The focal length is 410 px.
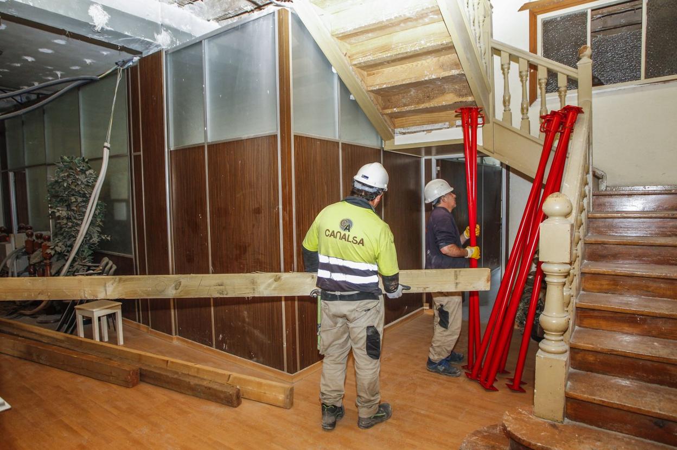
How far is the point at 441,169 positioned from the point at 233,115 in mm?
2660

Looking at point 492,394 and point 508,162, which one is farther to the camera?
point 508,162

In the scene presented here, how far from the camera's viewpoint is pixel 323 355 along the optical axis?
3453 millimetres

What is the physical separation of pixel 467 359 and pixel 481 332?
0.96m

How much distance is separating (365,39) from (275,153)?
1.07 meters

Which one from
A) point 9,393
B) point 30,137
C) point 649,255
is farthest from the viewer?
point 30,137

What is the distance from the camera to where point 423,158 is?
4.90m

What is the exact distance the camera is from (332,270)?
7.70 feet

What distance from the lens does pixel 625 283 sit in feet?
7.47

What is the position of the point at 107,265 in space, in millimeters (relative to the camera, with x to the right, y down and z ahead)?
(-2635, 460, 4633)

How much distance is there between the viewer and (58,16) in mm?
3391

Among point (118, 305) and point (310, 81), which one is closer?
point (310, 81)

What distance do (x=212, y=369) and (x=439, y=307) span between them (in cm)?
180

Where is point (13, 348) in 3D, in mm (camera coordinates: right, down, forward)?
(-2900, 1105, 3627)

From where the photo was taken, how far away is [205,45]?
11.6 feet

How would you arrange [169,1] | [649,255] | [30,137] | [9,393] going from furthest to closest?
[30,137] > [169,1] > [9,393] > [649,255]

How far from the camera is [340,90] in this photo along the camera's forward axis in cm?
360

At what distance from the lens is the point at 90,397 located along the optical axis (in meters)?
2.90

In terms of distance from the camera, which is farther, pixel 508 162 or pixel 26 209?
pixel 26 209

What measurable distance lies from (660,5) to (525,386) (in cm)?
395

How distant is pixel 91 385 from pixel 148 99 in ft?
8.86

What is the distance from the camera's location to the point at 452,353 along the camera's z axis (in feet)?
11.5

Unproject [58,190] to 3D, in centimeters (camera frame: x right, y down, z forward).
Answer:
(-321, -39, 466)
